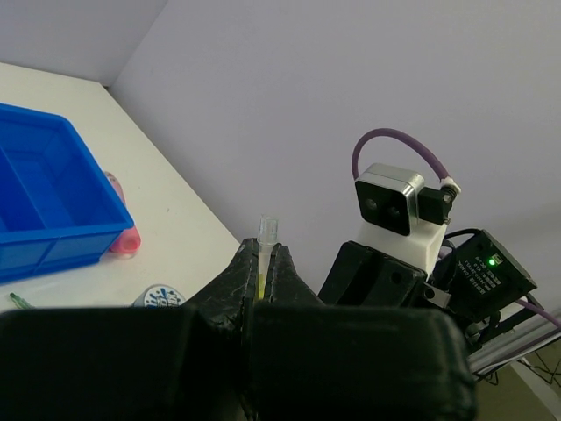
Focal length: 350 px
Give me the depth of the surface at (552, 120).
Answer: 57.3 cm
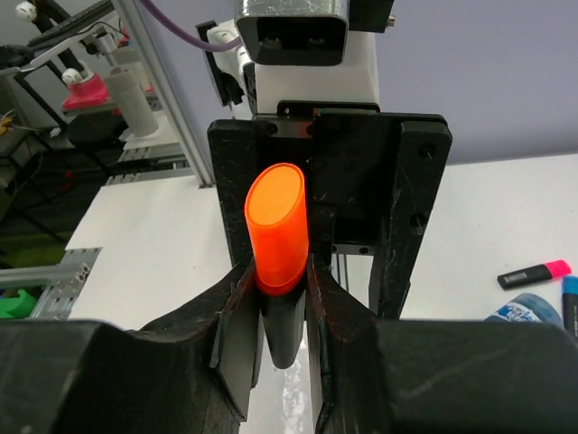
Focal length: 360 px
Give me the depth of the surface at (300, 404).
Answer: 48.4 cm
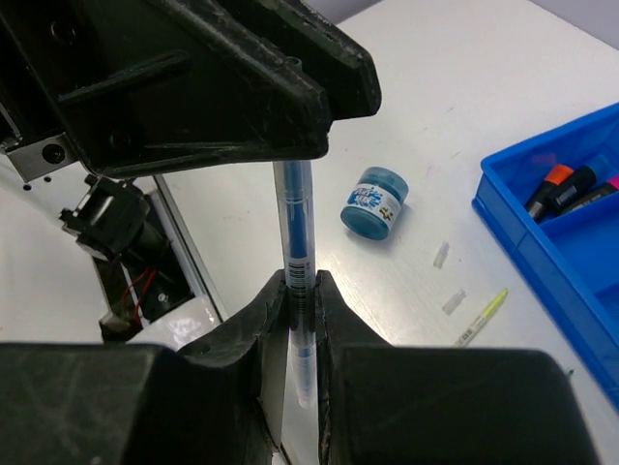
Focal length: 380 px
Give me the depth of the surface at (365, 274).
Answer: 47.5 cm
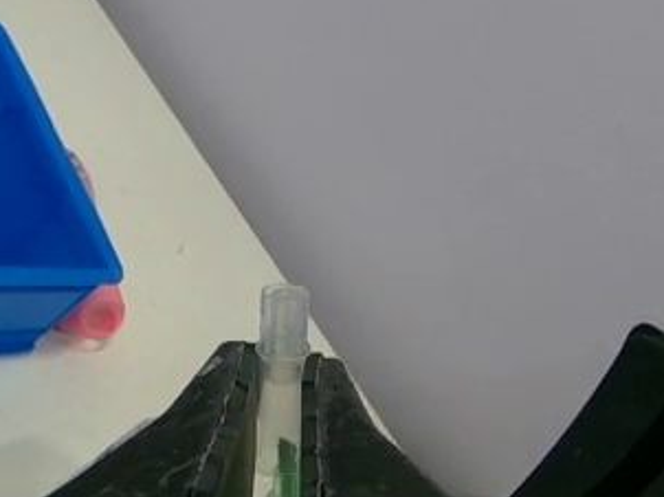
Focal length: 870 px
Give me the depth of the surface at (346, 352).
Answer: 83.1 cm
